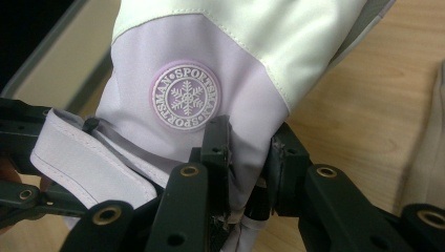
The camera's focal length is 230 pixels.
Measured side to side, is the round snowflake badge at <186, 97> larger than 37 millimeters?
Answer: No
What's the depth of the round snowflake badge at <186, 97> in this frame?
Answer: That's 8.3 centimeters.
